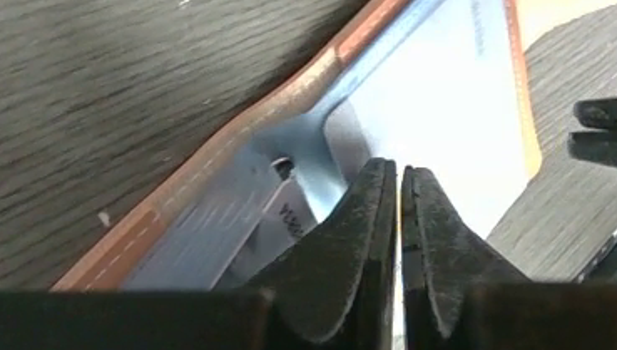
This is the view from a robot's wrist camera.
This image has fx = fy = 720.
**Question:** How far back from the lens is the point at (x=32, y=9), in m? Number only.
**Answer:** 0.097

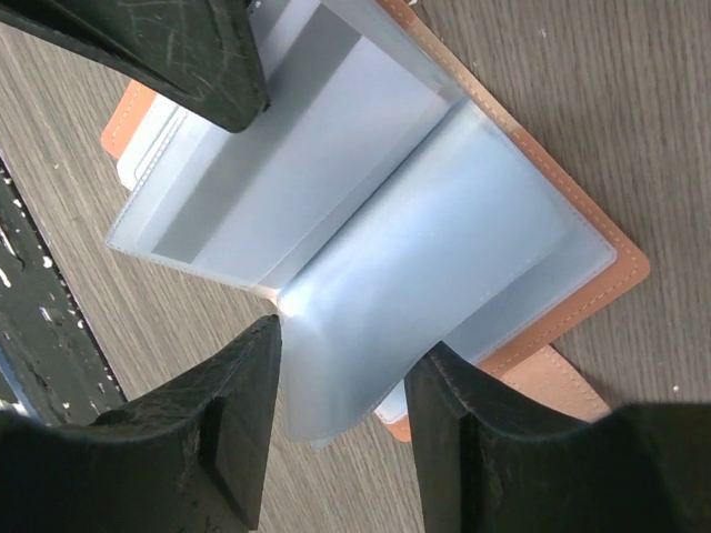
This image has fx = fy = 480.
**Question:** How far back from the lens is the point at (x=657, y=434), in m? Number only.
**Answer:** 0.033

